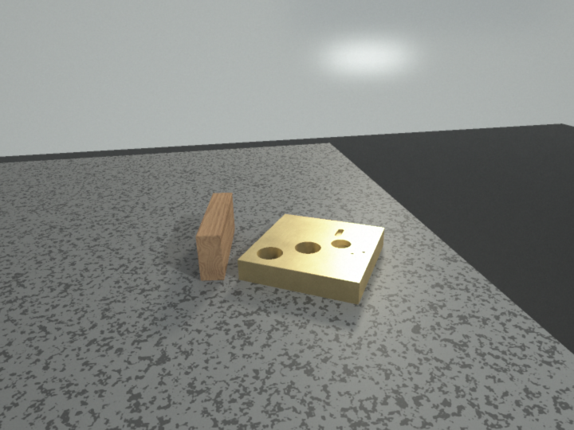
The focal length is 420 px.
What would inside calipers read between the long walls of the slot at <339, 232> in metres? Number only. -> 0.010
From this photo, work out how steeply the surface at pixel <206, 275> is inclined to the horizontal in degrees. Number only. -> 90
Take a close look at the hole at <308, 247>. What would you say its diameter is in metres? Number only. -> 0.037
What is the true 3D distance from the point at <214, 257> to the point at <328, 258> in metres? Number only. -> 0.151
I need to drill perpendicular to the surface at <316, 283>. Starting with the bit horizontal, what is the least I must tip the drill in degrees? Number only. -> 0
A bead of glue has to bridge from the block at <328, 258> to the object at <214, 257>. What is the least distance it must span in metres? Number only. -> 0.020
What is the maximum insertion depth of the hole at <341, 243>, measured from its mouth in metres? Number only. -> 0.009
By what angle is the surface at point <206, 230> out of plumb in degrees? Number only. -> 90
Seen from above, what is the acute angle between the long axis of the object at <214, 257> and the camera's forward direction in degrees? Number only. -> 1
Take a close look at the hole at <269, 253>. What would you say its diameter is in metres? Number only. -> 0.036
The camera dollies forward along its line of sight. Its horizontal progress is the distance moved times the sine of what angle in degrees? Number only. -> 67
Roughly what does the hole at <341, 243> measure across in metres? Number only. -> 0.029
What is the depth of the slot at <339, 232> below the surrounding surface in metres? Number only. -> 0.005
